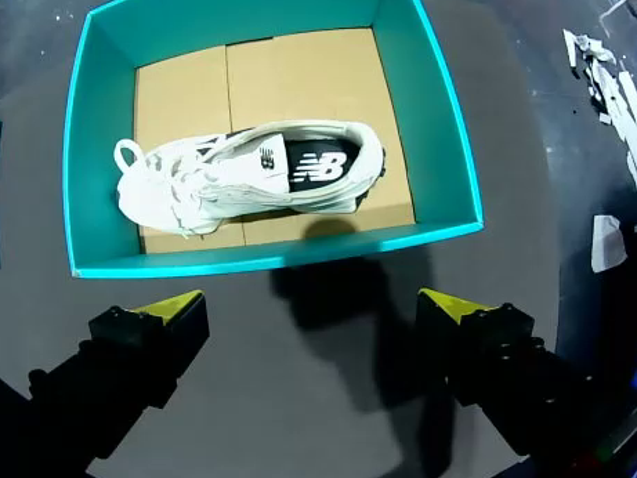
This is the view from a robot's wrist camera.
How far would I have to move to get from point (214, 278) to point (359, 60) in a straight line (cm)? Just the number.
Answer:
34.3
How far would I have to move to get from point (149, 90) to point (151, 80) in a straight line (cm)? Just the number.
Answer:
1.6
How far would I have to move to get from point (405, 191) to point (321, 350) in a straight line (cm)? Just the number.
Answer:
22.6
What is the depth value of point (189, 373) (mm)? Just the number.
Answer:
349
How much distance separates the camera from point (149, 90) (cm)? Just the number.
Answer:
31.9
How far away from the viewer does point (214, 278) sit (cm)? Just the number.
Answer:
34.6
